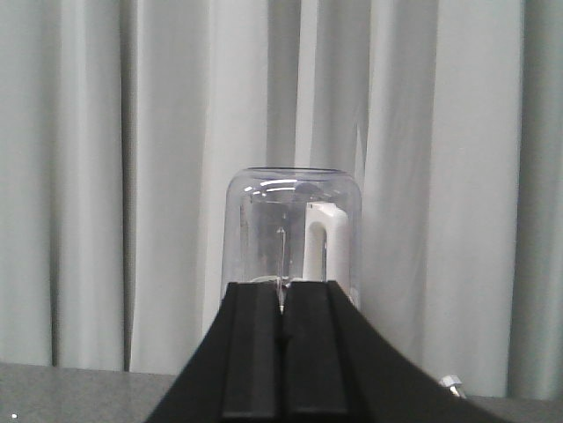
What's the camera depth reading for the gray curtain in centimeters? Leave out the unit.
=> 74.6
